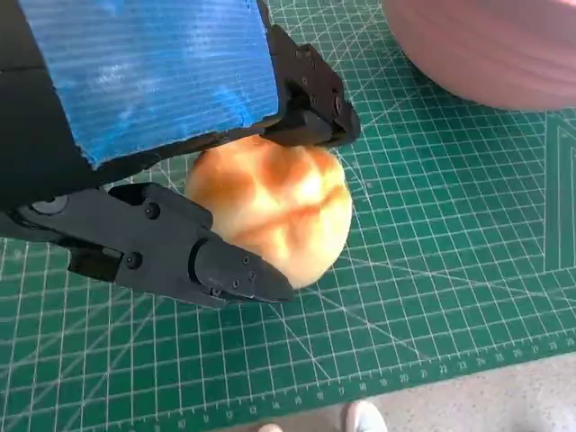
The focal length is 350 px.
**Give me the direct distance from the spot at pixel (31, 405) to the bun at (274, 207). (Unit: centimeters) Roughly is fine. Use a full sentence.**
The actual distance between the spot at pixel (31, 405) and the bun at (274, 207) is close to 12 cm.

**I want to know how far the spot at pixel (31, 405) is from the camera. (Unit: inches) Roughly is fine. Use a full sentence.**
The spot at pixel (31, 405) lies at roughly 5 in from the camera.

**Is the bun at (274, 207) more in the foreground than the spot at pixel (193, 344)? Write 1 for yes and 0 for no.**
1

